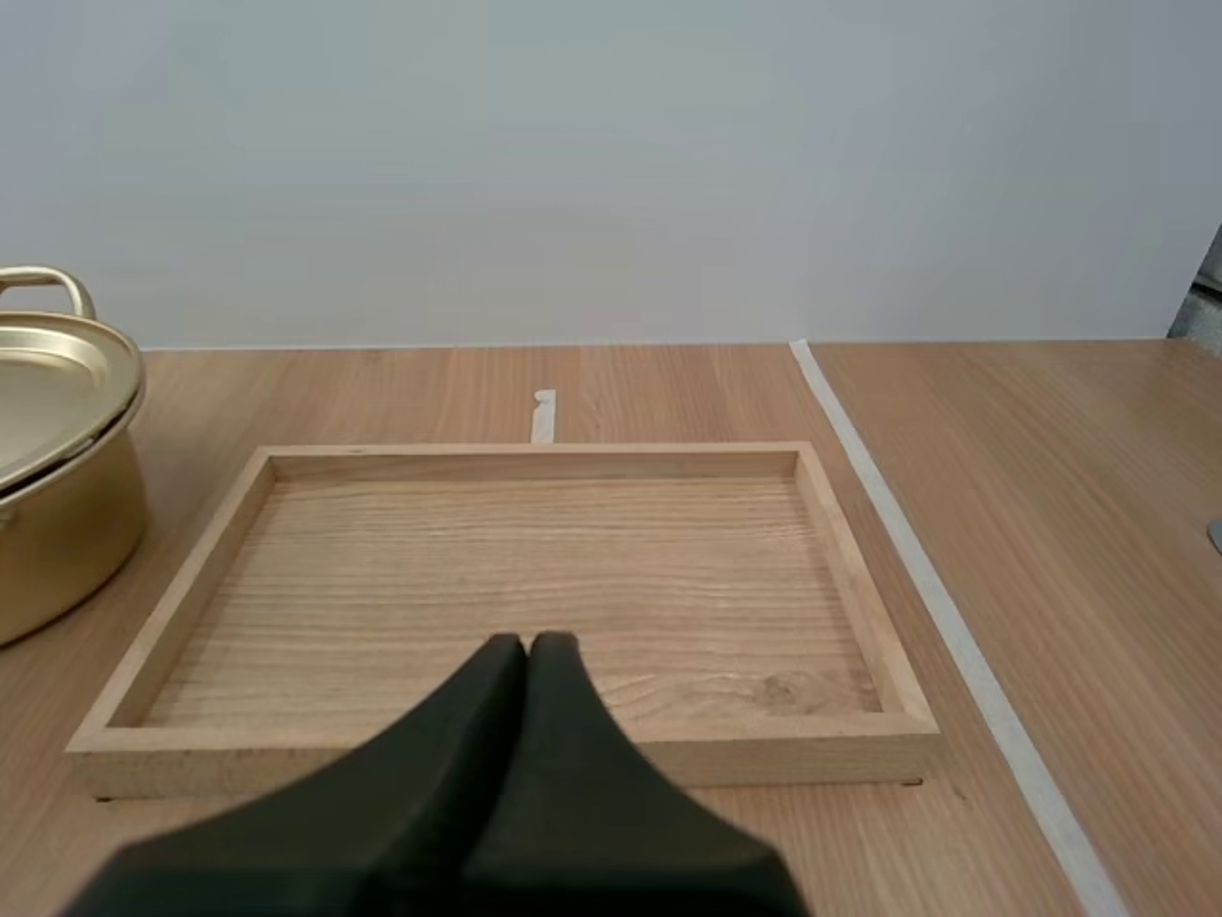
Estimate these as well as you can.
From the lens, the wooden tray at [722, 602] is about 28.7 cm away.
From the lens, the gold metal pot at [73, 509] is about 26.9 cm away.
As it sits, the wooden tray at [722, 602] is 2.4 cm tall.
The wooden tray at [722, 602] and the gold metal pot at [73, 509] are 24.4 cm apart.
